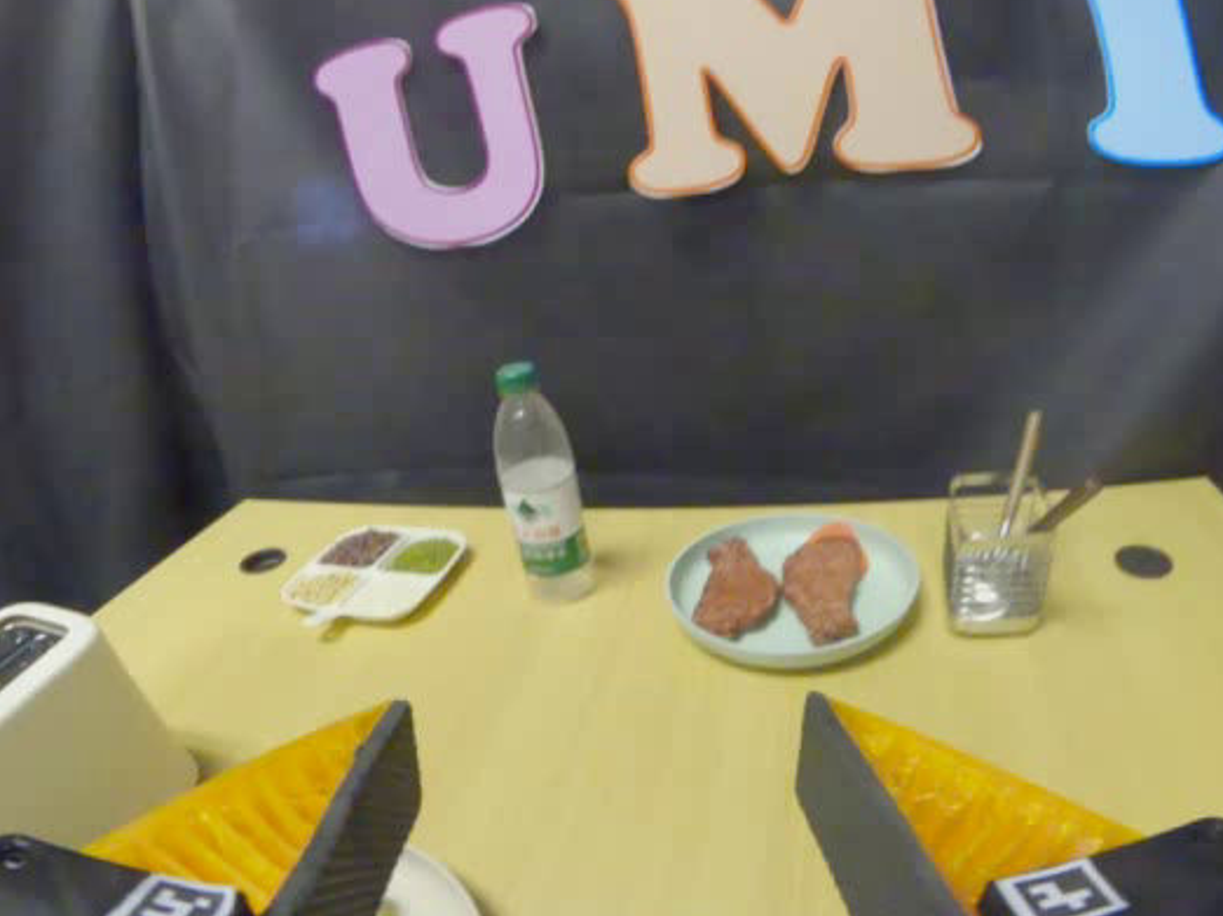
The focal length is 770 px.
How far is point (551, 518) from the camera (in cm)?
60.8
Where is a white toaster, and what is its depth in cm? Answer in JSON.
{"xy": [8, 741], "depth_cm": 27.7}
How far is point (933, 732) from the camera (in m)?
0.43
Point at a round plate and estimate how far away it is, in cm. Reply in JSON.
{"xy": [769, 647], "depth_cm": 53.4}
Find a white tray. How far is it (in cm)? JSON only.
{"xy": [383, 596], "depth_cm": 64.5}
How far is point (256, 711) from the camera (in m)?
0.51
